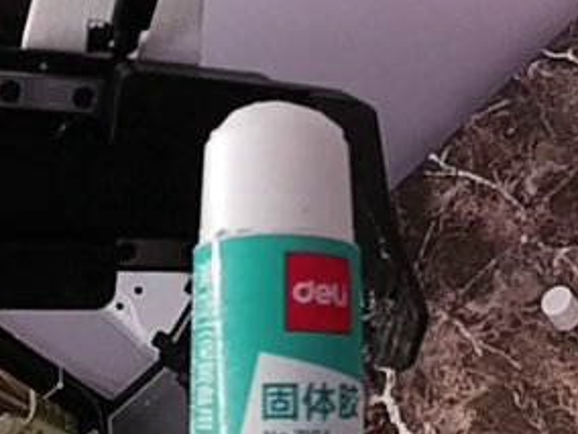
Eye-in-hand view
What distance separates the surface at column 55, row 406 from the camera?
Answer: Close to 77.3 cm.
I need the depth offset of the surface at column 147, row 104 relative to the surface at column 344, row 166, please.
Answer: Around 7.5 cm, I think.
closer one? the surface at column 387, row 88 / the surface at column 43, row 64
Answer: The closer one is the surface at column 43, row 64.
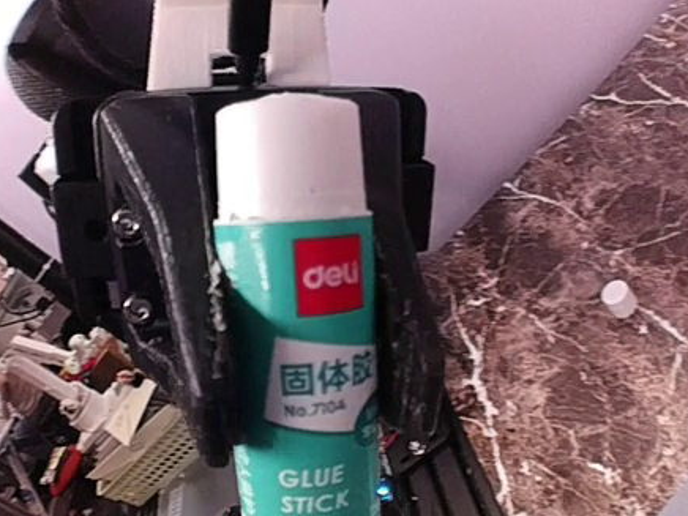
What distance separates the surface at column 676, row 33 from the camera?
Answer: Close to 54.0 cm.
I need the depth offset of the surface at column 182, row 480 relative to the surface at column 204, row 81, please.
Answer: Around 64.9 cm, I think.
closer one? the surface at column 529, row 515 / the surface at column 78, row 365
Answer: The closer one is the surface at column 529, row 515.
